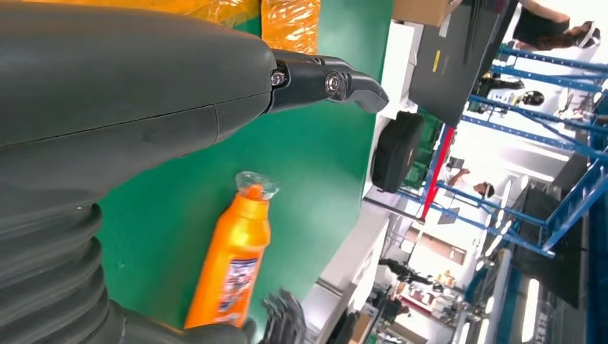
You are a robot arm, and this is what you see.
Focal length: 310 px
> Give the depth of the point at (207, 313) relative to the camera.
424 millimetres.
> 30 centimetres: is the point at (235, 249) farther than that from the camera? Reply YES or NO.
YES
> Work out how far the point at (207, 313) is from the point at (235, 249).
I get 98 millimetres.
